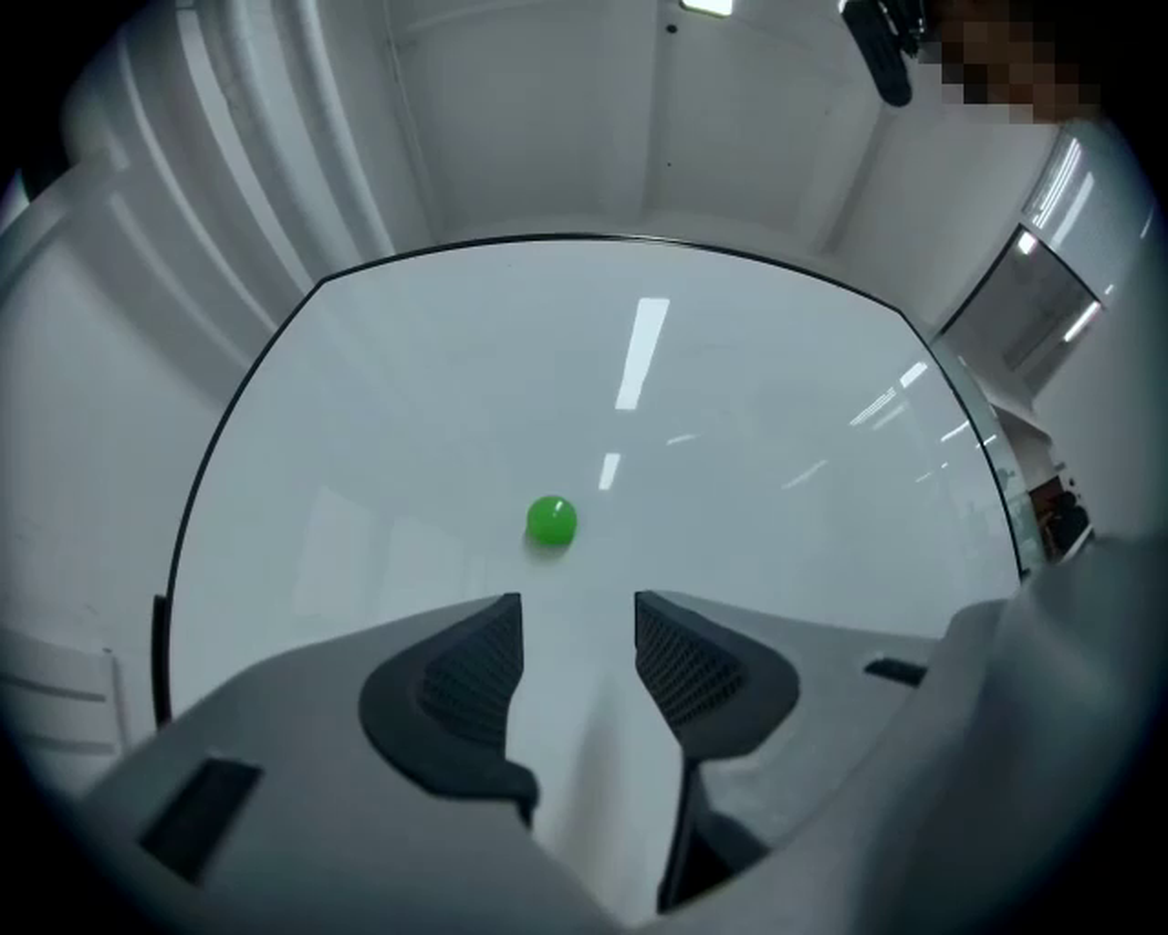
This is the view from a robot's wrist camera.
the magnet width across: 3cm
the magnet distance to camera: 16cm
